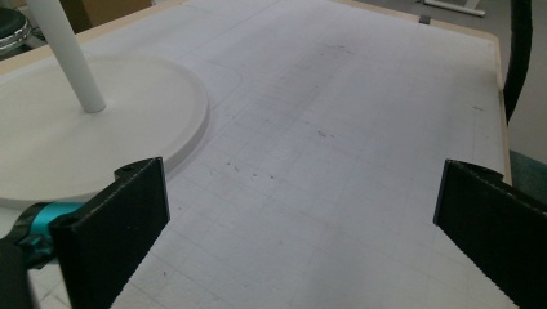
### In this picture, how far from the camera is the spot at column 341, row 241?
approximately 198 millimetres

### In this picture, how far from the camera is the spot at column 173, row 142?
approximately 240 millimetres

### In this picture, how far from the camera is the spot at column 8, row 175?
approximately 205 millimetres

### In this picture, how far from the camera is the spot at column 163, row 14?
approximately 458 millimetres

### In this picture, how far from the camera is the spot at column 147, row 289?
approximately 166 millimetres

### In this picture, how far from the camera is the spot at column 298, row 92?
approximately 327 millimetres

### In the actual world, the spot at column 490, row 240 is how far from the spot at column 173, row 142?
approximately 224 millimetres

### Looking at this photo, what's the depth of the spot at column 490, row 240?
approximately 66 millimetres

